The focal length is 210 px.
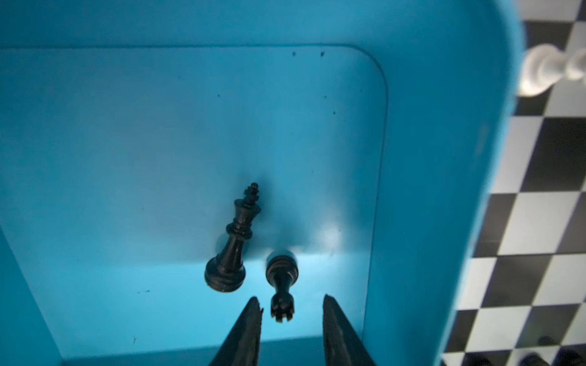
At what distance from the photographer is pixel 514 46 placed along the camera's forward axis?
0.04 metres

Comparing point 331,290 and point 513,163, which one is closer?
point 513,163

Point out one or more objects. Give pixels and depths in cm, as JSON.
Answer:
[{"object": "blue tray", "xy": [158, 126], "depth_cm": 9.2}, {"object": "black king", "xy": [233, 246], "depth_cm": 9.8}]

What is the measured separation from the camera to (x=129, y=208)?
0.331ft

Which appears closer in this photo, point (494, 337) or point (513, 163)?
point (513, 163)

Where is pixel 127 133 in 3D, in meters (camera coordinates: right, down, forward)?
(-0.072, -0.020, 0.092)

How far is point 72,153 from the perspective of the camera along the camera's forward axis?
92 millimetres

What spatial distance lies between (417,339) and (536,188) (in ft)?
0.29

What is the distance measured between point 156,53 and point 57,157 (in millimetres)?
63

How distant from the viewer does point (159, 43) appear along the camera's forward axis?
8.2 centimetres

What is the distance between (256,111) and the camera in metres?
0.09

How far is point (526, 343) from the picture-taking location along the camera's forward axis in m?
0.13

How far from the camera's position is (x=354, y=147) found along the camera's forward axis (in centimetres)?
10.0

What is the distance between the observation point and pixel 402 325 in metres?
0.08

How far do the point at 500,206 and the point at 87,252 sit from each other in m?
0.20

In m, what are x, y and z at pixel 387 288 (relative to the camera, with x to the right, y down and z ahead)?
(0.044, 0.047, 0.098)

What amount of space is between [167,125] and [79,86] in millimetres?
35
